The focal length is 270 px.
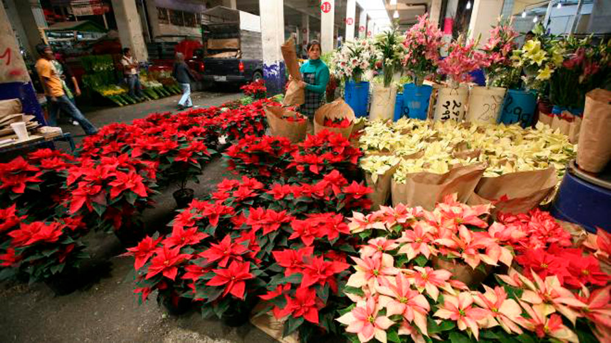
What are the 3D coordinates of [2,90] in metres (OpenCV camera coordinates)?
(-4.07, -1.09, 3.66)

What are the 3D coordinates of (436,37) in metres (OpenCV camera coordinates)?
(1.45, -1.49, 3.02)

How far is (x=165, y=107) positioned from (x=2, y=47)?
222 inches

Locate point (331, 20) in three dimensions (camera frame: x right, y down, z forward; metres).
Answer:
(1.23, -7.16, 12.92)

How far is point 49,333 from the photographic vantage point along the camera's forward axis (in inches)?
78.7

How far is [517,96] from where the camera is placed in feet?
9.91

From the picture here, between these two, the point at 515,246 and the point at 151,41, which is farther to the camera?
the point at 151,41

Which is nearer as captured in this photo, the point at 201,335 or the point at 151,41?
the point at 201,335

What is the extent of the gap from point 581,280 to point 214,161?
192 inches

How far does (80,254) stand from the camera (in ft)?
7.21

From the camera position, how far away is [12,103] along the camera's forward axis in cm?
346

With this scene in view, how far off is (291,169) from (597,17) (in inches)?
224

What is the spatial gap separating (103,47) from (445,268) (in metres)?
16.0

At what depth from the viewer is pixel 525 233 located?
4.46 ft

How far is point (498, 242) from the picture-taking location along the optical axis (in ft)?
4.39

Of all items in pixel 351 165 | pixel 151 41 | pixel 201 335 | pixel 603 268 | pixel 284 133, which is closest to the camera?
pixel 603 268

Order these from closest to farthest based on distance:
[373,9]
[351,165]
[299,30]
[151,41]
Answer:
[351,165]
[151,41]
[373,9]
[299,30]

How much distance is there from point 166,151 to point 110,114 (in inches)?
291

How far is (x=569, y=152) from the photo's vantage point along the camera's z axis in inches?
87.7

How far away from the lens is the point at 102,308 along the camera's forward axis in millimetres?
2184

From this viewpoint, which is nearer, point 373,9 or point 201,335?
point 201,335

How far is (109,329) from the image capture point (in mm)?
2004

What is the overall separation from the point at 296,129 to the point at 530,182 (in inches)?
87.9
